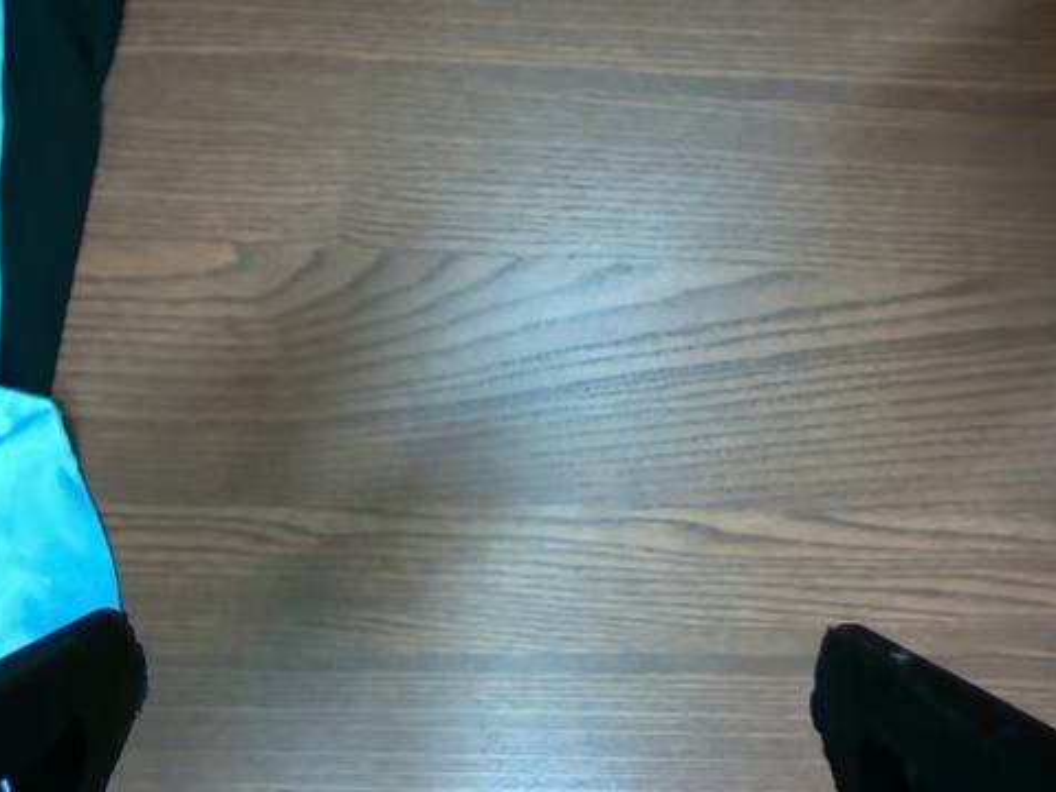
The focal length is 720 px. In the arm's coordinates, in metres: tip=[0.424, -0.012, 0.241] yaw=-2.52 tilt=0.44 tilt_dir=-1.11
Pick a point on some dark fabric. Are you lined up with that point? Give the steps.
Dark fabric: at (34, 249)
Going straight down, the gripper lands at: (436, 457)
Offset right in the picture ≈ -0.179 m
Offset up in the picture ≈ 0.092 m
Picture right, in the arm's axes = (cos(yaw), sin(yaw)) = (cos(-2.52), sin(-2.52)) = (-0.813, -0.582)
Picture up, in the arm's axes = (-sin(yaw), cos(yaw)) = (0.582, -0.813)
Move = offset right · picture right + offset up · picture up = -0.179 · (-0.813, -0.582) + 0.092 · (0.582, -0.813) = (0.199, 0.029) m
Target = tip + move = (0.424, -0.012) + (0.199, 0.029) = (0.623, 0.017) m
Length of the move = √(0.199² + 0.029²) = 0.201 m
Lined up (within 0.02 m)? 0.201 ≥ 0.02, so no
